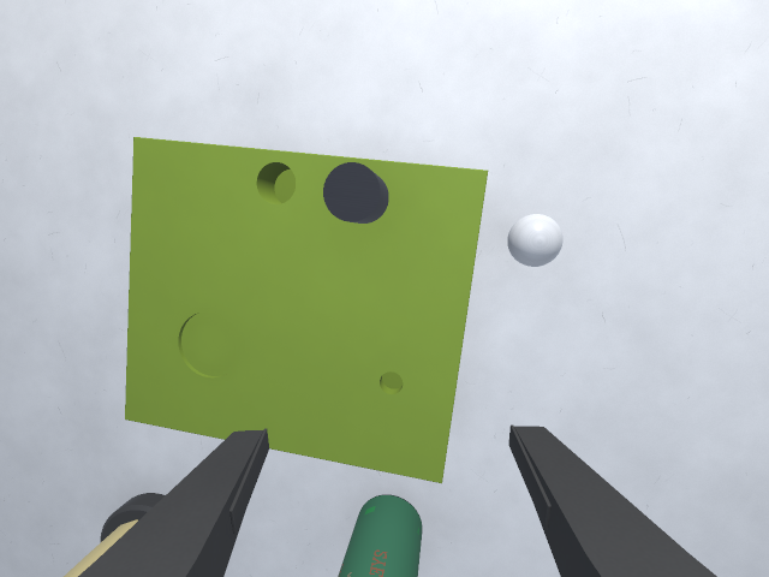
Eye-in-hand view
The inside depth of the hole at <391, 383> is 0.01 meters.
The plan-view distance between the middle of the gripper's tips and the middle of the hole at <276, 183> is 0.12 meters.
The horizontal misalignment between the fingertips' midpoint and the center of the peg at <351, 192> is 0.09 meters.
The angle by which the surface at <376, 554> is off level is 90 deg.
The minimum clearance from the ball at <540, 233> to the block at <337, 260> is 0.02 meters.
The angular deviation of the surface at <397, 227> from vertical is 90 deg.
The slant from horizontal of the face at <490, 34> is 0 deg.
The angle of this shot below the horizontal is 79 deg.
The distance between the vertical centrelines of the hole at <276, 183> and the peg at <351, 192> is 0.05 meters.
